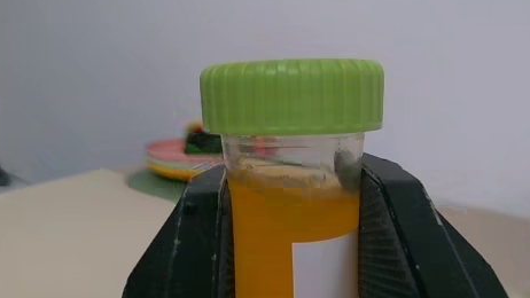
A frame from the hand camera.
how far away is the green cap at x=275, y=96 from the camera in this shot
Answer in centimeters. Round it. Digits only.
7
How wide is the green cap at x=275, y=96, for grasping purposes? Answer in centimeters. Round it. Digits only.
1
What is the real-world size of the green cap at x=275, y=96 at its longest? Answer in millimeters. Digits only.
31
